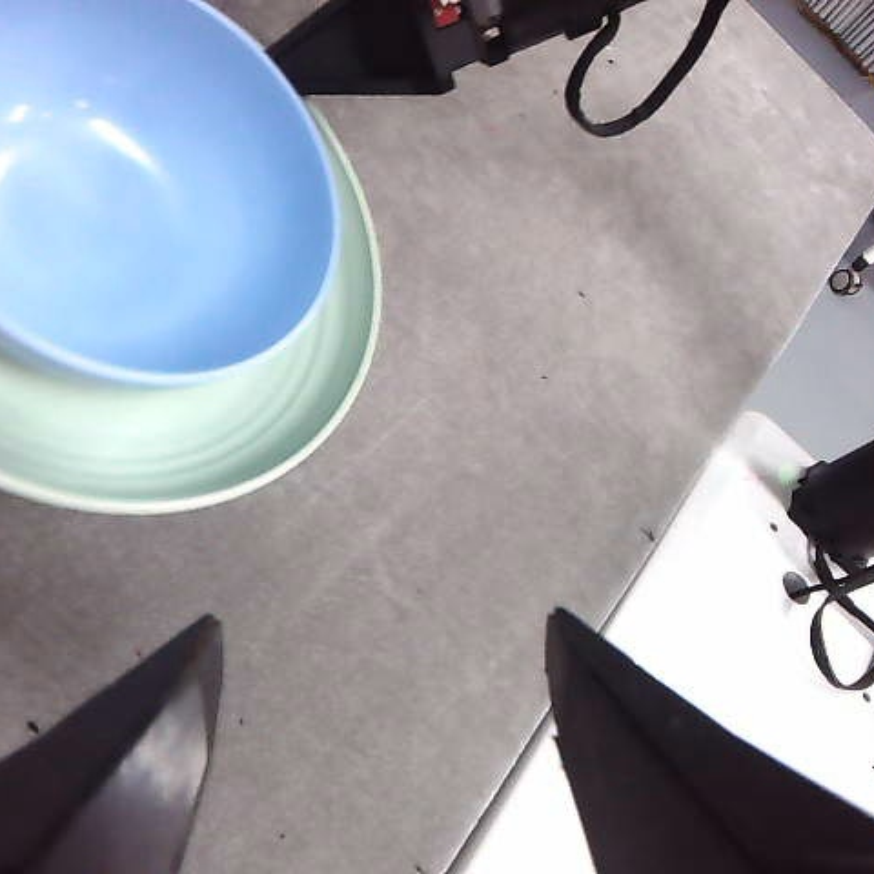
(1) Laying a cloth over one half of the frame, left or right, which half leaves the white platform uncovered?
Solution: left
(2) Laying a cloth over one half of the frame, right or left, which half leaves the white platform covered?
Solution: right
